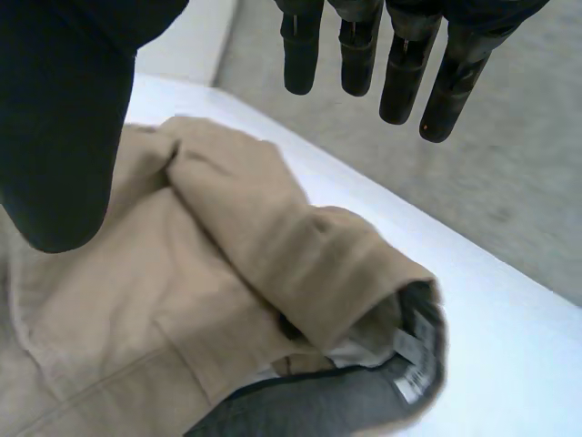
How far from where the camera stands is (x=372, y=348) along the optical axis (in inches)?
10.14

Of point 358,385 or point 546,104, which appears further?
point 546,104

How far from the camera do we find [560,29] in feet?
1.847

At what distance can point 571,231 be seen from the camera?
23.42 inches

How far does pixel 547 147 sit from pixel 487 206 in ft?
0.438

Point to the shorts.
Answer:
[227,228]

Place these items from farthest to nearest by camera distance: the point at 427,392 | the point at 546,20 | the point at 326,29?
the point at 326,29 → the point at 546,20 → the point at 427,392

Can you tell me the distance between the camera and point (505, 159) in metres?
0.633

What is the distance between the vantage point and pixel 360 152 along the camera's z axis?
2.581 feet

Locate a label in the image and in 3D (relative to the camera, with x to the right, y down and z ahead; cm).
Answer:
(410, 383), at (8.5, 11.6, 24.5)

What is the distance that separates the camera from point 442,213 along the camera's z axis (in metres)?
0.708

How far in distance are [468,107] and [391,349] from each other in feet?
1.819

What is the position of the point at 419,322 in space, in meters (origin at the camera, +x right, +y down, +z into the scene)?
(0.087, 0.071, 0.237)

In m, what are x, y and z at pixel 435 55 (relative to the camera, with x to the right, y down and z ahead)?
(0.277, -0.300, 0.669)

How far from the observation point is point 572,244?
597mm

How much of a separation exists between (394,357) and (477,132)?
54.0 cm

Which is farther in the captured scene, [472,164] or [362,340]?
[472,164]

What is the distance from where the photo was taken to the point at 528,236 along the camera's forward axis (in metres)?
0.630

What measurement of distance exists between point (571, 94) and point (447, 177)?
0.224m
